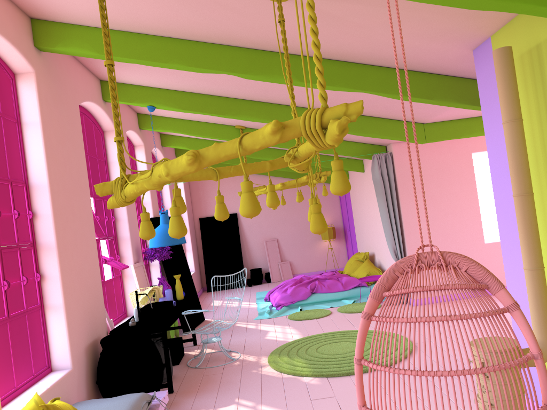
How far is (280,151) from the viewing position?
1074cm

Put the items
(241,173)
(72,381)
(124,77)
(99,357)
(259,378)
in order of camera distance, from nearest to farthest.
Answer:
(241,173)
(72,381)
(99,357)
(259,378)
(124,77)

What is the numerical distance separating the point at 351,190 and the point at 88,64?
26.2 ft

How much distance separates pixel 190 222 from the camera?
1369 centimetres

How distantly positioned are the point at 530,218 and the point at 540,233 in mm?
358

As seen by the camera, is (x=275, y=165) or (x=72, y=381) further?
(x=72, y=381)

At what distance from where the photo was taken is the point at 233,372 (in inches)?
237

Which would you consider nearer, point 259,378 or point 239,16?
point 239,16

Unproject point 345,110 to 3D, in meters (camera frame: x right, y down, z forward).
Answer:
(0.31, -0.43, 2.03)

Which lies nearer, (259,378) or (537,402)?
(537,402)

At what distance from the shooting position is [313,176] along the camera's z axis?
768 cm

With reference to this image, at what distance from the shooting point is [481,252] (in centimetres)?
848

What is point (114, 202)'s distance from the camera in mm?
3151

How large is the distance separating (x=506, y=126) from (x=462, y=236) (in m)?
5.63

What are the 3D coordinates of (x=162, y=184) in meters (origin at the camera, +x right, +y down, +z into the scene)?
(-0.62, -0.14, 2.67)

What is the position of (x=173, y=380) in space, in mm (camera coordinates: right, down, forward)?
(-1268, 2164, 6030)

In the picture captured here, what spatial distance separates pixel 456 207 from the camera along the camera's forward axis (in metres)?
8.48

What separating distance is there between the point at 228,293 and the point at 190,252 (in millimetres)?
1575

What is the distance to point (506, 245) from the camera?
395 centimetres

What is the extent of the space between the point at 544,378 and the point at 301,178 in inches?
236

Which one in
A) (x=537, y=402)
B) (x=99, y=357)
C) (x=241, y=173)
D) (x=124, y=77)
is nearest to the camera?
(x=537, y=402)

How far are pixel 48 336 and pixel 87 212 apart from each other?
1.51 m

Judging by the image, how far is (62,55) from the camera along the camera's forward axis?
5.35 meters
